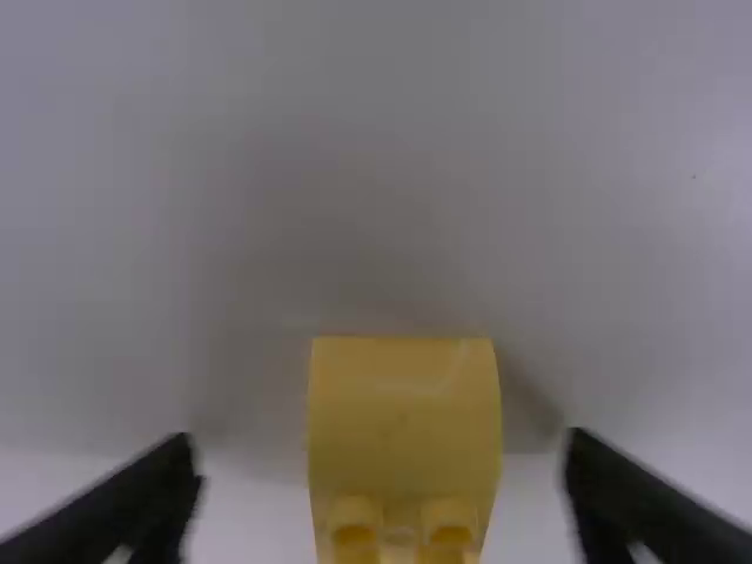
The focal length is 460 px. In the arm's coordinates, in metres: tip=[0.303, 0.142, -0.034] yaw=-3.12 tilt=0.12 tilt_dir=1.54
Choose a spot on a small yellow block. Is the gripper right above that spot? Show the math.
Small yellow block: at (405, 416)
Where the gripper would land: (380, 456)
Gap right in the picture ≈ 0.004 m
Gap up in the picture ≈ 0.023 m
Picture right, in the arm's axes = (cos(yaw), sin(yaw)) = (cos(-3.12), sin(-3.12)) = (-1.000, -0.022)
Picture up, in the arm's axes = (-sin(yaw), cos(yaw)) = (0.022, -1.000)
Move = gap right × picture right + gap up × picture up = 0.004 × (-1.000, -0.022) + 0.023 × (0.022, -1.000) = (-0.003, -0.023) m
New position = tip + move = (0.303, 0.142) + (-0.003, -0.023) = (0.300, 0.119) m
Length of the move = √((-0.003)² + (-0.023)²) = 0.023 m
Lined up (within 0.02 m)? 0.023 ≥ 0.02, so no
